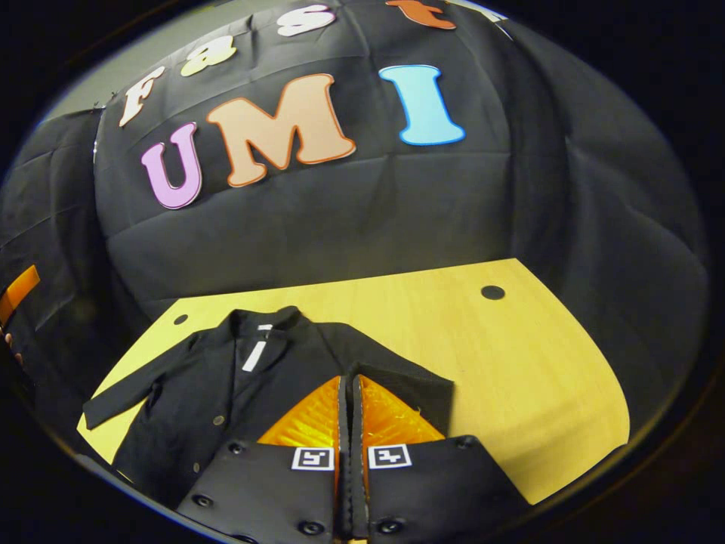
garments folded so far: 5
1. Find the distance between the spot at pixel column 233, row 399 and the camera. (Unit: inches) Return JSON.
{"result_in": 12.4}
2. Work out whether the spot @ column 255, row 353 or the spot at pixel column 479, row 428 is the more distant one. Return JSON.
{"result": "spot @ column 255, row 353"}
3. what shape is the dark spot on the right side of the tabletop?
round, like an oval
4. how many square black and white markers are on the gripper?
there are two of them.
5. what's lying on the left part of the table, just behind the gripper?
it's a black jacket with buttons down the front.
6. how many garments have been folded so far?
5 garments have been folded so far.
